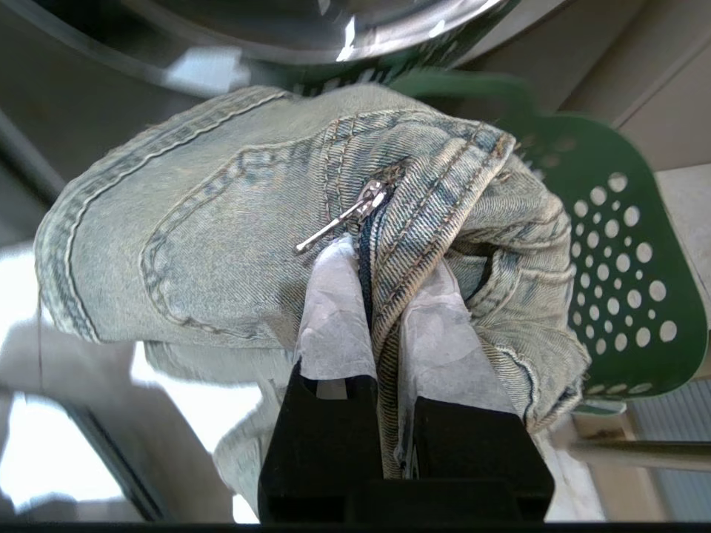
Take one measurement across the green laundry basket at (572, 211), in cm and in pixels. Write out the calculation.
Actual size ≈ 30.9 cm
Edge pixels: (486, 74), (681, 384)
Size in pixels = √((681 - 486)² + (384 - 74)²) = 366 px
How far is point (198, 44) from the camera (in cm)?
36.6
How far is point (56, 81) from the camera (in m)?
0.386
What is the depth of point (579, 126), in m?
0.473
